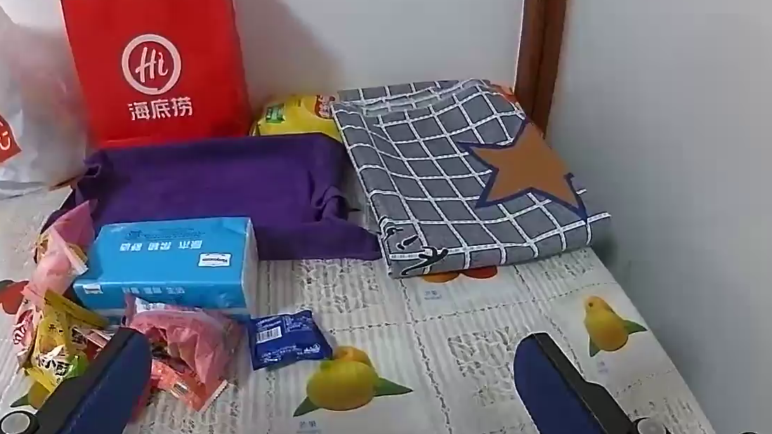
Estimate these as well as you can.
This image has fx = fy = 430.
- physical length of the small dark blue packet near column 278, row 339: 0.06 m
